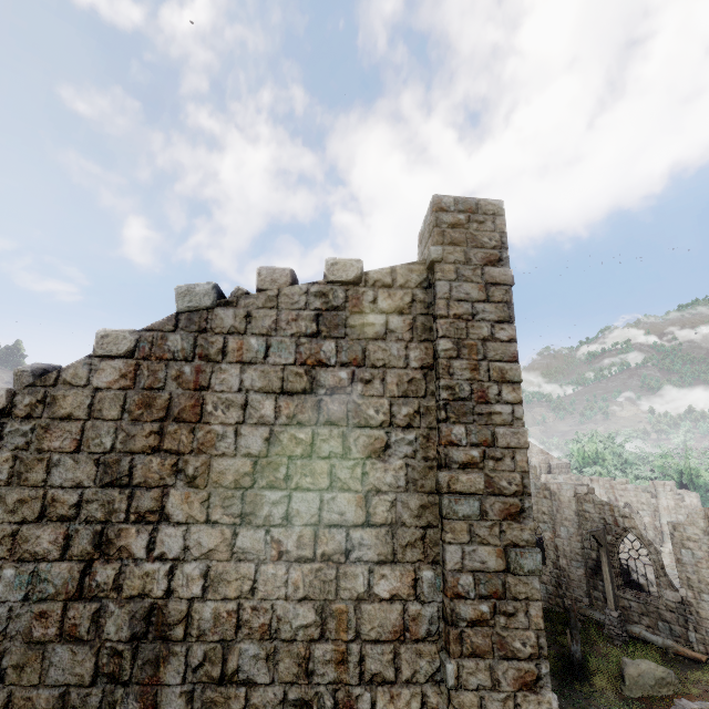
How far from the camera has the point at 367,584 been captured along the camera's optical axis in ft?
16.4

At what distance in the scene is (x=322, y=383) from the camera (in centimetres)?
567

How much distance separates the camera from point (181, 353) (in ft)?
18.6

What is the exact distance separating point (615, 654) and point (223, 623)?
18.9m

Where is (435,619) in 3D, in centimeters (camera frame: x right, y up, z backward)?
(113, -368, -491)

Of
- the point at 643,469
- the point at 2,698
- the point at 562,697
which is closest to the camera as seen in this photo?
the point at 2,698

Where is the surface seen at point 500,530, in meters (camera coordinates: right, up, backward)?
(2.06, -2.48, -5.00)

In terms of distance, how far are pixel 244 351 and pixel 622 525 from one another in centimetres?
2192

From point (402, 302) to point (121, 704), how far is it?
6697 mm

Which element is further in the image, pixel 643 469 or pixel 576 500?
pixel 643 469

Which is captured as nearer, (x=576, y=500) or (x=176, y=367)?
(x=176, y=367)

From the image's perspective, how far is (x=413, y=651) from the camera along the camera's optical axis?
189 inches

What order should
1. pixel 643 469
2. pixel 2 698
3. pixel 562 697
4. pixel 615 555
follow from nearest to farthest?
pixel 2 698 → pixel 562 697 → pixel 615 555 → pixel 643 469

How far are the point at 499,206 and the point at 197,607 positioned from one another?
308 inches

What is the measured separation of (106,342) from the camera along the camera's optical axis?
5594mm

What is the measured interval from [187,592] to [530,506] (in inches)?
194

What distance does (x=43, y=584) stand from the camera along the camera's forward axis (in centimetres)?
477

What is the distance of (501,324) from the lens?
5.77 meters

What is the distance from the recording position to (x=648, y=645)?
1433 centimetres

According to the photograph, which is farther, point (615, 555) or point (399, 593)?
point (615, 555)

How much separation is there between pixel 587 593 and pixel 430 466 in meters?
20.6

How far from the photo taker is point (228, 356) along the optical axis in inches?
225

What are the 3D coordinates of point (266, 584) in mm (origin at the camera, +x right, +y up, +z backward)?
(-1224, -3194, -4926)
